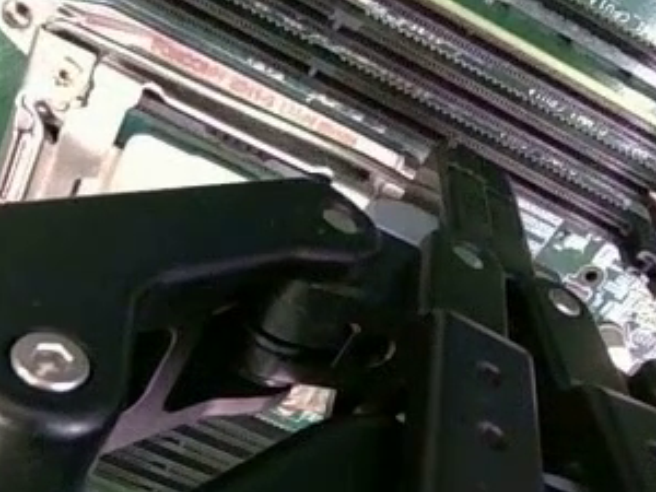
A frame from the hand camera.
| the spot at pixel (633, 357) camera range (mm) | 193 |
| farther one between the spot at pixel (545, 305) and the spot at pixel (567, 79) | spot at pixel (567, 79) |
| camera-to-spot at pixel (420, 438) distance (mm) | 80 |
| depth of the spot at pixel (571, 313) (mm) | 124 |
